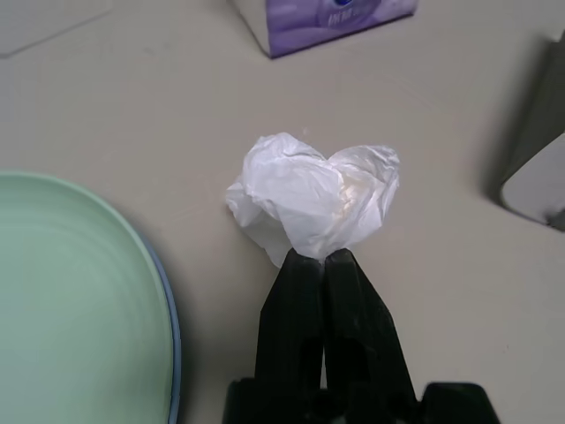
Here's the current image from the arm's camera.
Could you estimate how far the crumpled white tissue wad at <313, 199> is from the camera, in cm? Roughly 10.8 centimetres.
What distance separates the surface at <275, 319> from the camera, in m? Roughly 0.083 metres.
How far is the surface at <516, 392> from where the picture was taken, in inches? Roughly 5.1 inches.
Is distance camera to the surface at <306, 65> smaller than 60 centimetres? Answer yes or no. Yes.
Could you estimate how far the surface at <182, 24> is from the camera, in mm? Roughly 277 millimetres.
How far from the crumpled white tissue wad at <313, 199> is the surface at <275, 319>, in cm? Roughly 4.1 centimetres.
